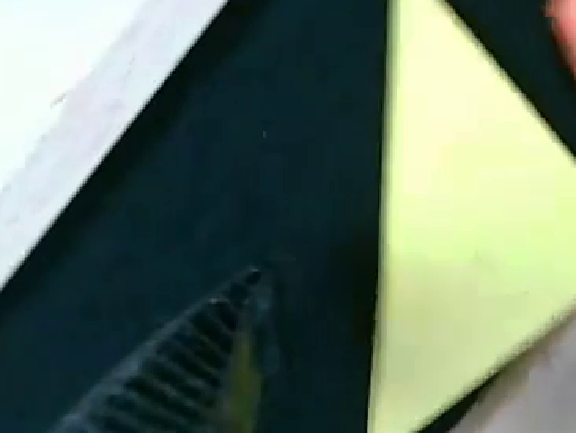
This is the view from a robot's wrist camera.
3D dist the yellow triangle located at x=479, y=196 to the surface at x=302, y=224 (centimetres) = 3.4
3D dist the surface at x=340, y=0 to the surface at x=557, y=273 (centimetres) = 6.5
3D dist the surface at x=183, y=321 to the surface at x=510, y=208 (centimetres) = 6.2
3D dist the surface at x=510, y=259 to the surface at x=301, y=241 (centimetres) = 4.0
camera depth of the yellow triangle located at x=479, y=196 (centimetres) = 12.8
